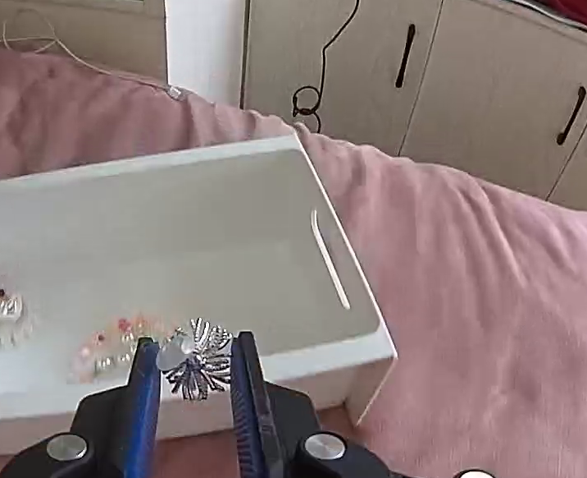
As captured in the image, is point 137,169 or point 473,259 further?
point 473,259

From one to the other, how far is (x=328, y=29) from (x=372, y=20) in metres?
0.087

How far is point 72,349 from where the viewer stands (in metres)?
0.336

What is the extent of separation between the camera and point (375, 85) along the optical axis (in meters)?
0.930

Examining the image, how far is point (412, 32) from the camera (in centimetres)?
83.5

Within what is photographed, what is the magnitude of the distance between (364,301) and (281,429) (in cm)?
20.3

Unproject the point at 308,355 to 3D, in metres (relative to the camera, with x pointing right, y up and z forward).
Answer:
(0.009, -0.058, 0.248)

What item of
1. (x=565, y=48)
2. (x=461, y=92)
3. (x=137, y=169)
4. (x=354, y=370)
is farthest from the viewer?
(x=461, y=92)

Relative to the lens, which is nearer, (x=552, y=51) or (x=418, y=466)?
(x=418, y=466)

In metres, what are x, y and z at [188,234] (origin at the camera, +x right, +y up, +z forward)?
(-0.082, 0.003, 0.387)

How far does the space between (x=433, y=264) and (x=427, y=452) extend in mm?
161

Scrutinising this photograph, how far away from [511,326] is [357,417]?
157mm

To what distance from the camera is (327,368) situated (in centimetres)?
24.4

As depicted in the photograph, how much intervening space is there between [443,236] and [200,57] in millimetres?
497

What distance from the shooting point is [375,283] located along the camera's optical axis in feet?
1.309

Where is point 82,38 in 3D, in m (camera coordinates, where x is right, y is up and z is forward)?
(-0.290, 0.286, 0.628)

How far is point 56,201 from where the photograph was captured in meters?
0.324

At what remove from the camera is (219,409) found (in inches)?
10.94

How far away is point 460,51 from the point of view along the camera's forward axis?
0.835 m

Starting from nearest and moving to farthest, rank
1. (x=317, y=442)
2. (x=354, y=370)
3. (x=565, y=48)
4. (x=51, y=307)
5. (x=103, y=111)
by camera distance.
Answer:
(x=317, y=442) → (x=354, y=370) → (x=51, y=307) → (x=103, y=111) → (x=565, y=48)

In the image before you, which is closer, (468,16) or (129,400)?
(129,400)

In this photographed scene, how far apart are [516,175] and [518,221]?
571 mm

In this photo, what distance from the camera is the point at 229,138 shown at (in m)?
0.500
